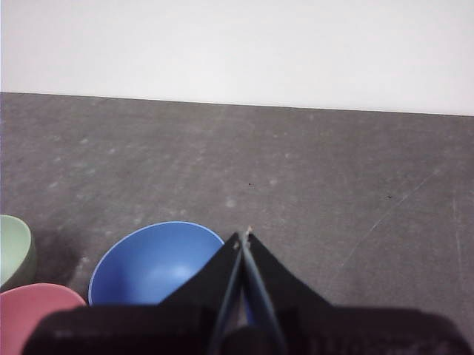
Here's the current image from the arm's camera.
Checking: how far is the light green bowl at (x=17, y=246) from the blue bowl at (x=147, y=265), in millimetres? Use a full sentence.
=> Going straight from the light green bowl at (x=17, y=246) to the blue bowl at (x=147, y=265) covers 173 mm.
